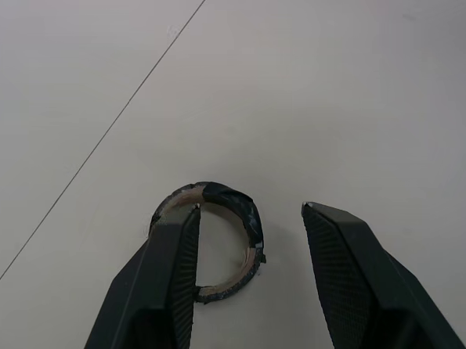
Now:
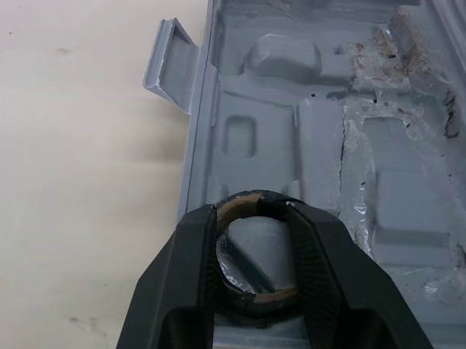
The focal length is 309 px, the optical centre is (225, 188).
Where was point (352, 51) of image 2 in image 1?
out of view
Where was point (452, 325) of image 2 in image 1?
out of view
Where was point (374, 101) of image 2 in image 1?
out of view
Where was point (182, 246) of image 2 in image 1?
on the gripper
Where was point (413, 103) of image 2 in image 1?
out of view
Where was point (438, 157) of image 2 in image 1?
out of view
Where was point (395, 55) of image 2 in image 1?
out of view
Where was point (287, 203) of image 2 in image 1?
on the gripper
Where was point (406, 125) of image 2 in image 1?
out of view
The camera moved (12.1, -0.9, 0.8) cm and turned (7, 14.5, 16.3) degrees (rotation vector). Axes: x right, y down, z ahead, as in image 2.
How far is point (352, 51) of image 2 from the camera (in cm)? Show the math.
Same point in image 1: out of view, so can't triangulate
Depth by eye ≈ 15.9 cm
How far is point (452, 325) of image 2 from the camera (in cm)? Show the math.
Same point in image 1: out of view, so can't triangulate
Depth by eye ≈ 9.9 cm
